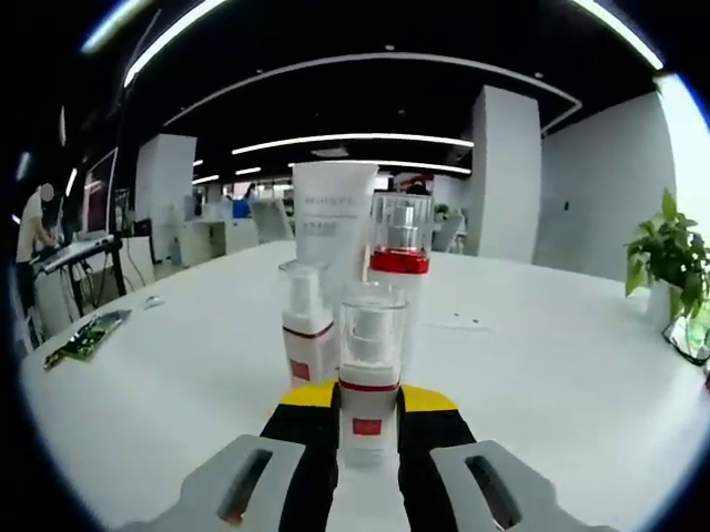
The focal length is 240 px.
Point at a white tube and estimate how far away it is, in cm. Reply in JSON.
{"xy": [331, 193], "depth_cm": 14.4}
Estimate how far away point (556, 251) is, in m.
2.35
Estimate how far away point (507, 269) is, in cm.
70.0
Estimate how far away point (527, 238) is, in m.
2.21
